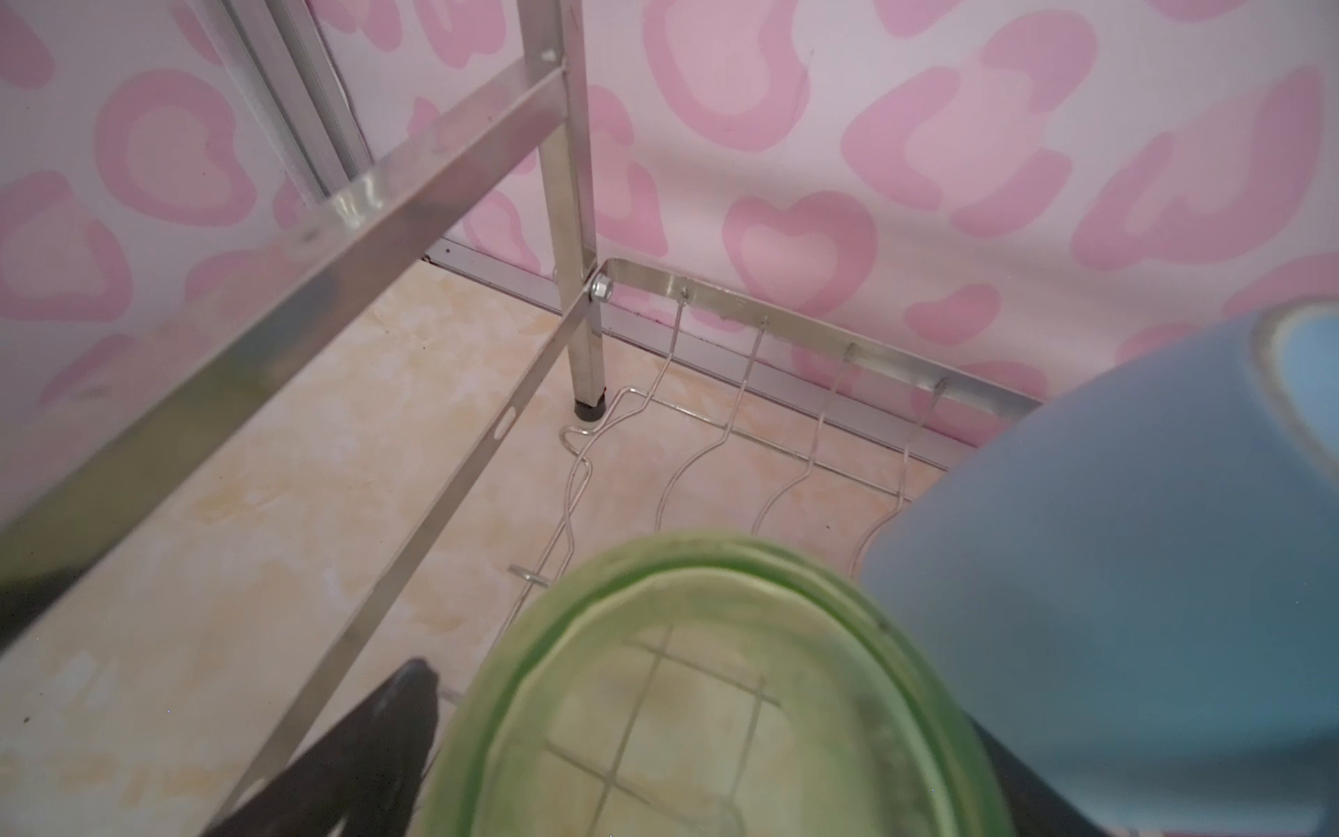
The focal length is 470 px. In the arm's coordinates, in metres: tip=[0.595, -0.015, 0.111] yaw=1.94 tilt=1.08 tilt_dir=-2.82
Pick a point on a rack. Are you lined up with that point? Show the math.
Rack: at (132, 431)
Where the gripper would land, going straight down: (625, 725)
Error right in the image ≈ -0.070 m
Error up in the image ≈ 0.022 m
Image right, in the arm's axes = (cos(yaw), sin(yaw)) = (cos(1.94), sin(1.94)) = (-0.361, 0.933)
Image up, in the arm's axes = (-sin(yaw), cos(yaw)) = (-0.933, -0.361)
Move = error right · image right + error up · image up = -0.070 · (-0.361, 0.933) + 0.022 · (-0.933, -0.361) = (0.005, -0.073) m
Goal = tip + move = (0.595, -0.015) + (0.005, -0.073) = (0.600, -0.088) m
Length of the move = √(0.005² + (-0.073)²) = 0.073 m
Lined up (within 0.02 m)? 0.073 ≥ 0.02, so no
